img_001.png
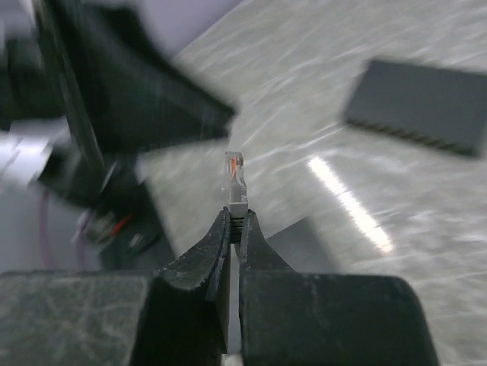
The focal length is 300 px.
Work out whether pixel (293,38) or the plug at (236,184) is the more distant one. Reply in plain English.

Pixel (293,38) is the more distant one.

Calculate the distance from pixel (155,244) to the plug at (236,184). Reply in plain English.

approx 35.5 cm

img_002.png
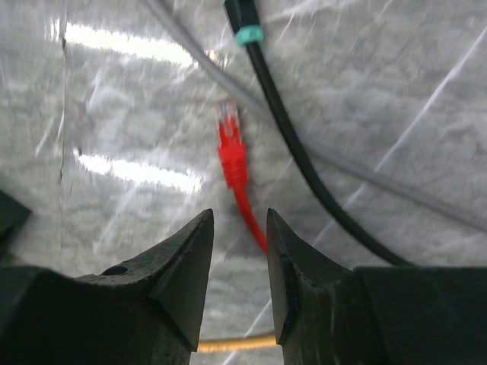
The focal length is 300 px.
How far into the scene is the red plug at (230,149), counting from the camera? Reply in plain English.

I'd say 14.8 cm.

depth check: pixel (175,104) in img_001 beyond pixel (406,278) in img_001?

no

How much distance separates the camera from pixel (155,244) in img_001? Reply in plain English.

About 45.5 cm.

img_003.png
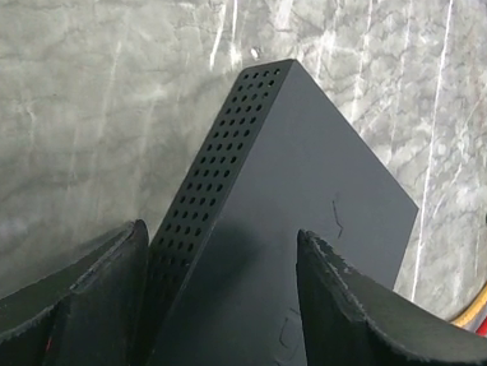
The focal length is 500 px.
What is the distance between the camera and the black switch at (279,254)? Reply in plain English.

It's roughly 16.1 cm from the lens.

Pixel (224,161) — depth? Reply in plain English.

I'd estimate 15.8 cm.

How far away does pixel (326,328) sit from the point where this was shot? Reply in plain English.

That's 10.0 cm.

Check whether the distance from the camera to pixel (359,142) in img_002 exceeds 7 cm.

yes

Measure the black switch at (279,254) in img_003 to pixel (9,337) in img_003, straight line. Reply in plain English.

My estimate is 10.4 cm.

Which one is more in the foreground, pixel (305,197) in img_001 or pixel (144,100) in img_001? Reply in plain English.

Should be pixel (144,100) in img_001.

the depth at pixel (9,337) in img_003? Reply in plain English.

Looks like 6.6 cm.

